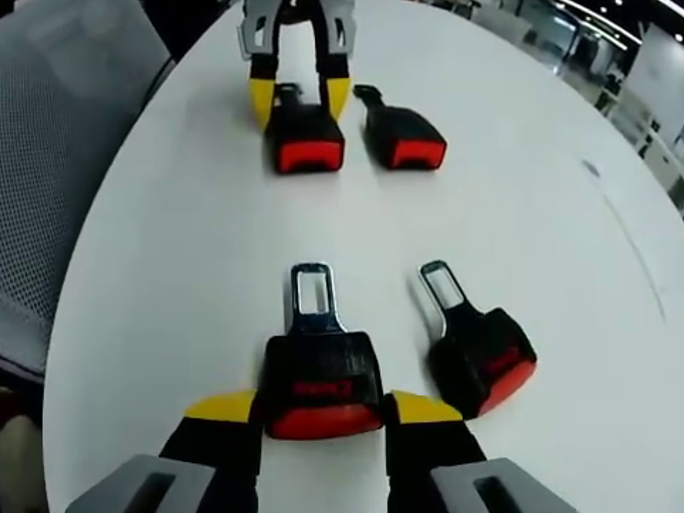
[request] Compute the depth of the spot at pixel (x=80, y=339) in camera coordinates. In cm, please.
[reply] 12.2
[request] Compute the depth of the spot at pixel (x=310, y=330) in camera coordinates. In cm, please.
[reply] 13.8
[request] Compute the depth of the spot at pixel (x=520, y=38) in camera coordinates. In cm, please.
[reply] 103.4
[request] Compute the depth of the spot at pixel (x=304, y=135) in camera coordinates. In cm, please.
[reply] 19.7
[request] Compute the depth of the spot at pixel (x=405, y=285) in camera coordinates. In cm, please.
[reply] 17.8
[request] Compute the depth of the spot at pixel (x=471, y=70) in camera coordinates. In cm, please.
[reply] 46.9
